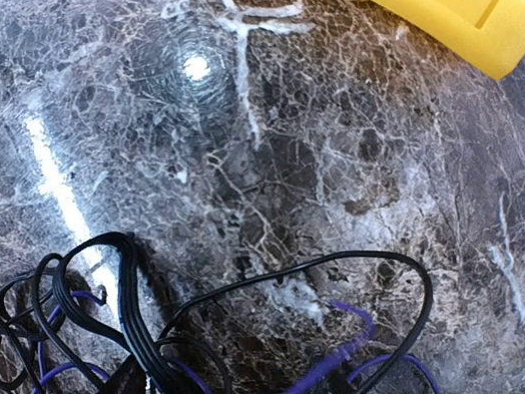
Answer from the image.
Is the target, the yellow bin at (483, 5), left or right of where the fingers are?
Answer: My answer: right.
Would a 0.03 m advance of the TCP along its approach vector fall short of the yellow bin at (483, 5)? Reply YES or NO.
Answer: NO
